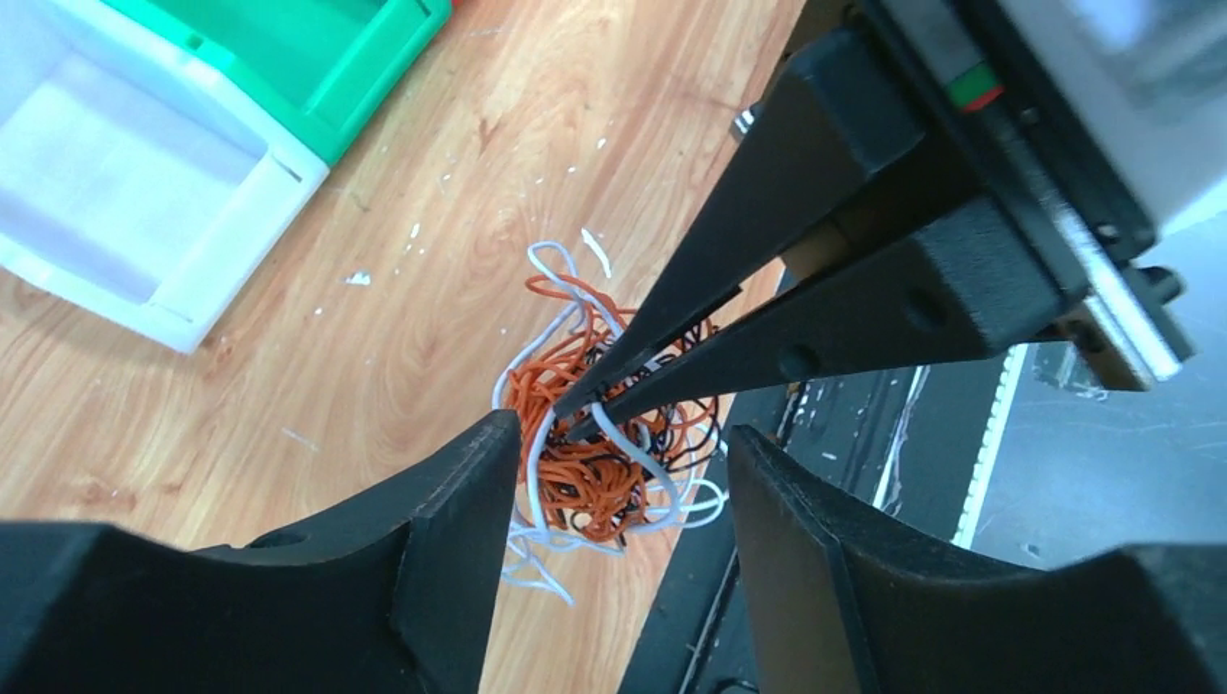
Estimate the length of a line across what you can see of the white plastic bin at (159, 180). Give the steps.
True span: about 12.1 cm
Edges: (45, 289), (183, 52)
Span in pixels = sqrt((183 - 45)^2 + (289 - 52)^2) = 274 px
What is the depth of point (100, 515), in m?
0.314
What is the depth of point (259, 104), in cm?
30.0
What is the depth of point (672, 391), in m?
0.147
